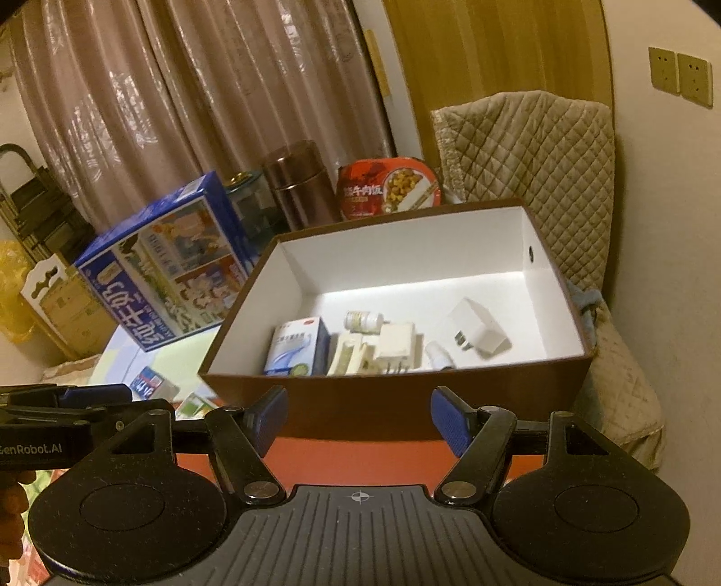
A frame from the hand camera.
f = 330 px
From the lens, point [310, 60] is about 1083 millimetres away.
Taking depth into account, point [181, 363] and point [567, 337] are 543 millimetres apart.
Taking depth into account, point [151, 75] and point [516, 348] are 1727 millimetres apart.
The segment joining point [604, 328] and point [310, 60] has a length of 1391 millimetres.
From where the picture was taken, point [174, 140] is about 1285 millimetres away.
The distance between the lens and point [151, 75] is 1034 millimetres.
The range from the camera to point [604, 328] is 673 millimetres.
